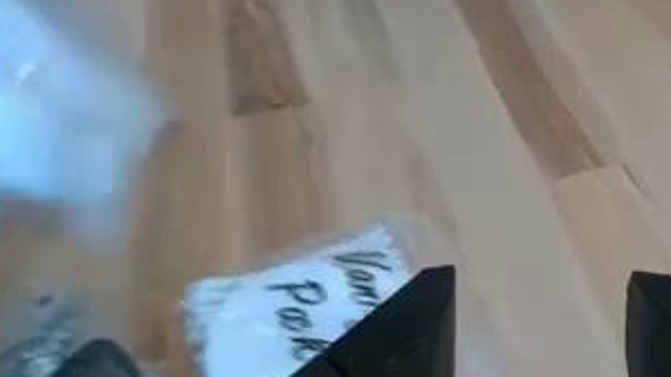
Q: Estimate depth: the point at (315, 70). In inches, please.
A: 15.5 inches
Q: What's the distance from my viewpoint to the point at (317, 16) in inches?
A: 16.8 inches
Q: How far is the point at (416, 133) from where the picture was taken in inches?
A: 13.7 inches
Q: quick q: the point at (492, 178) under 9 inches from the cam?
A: No
